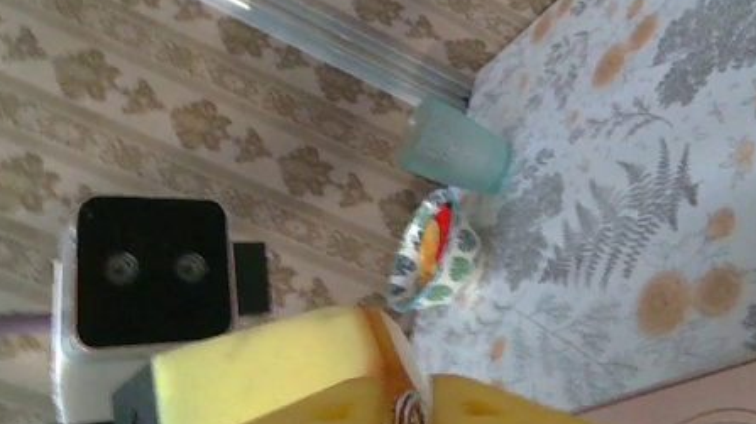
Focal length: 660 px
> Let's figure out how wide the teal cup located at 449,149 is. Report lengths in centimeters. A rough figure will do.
About 7 centimeters.
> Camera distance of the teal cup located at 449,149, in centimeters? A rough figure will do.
Close to 62 centimeters.
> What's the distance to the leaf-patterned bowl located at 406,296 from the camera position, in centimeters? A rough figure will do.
64 centimeters, roughly.
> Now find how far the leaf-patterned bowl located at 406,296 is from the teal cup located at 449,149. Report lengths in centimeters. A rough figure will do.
Approximately 15 centimeters.
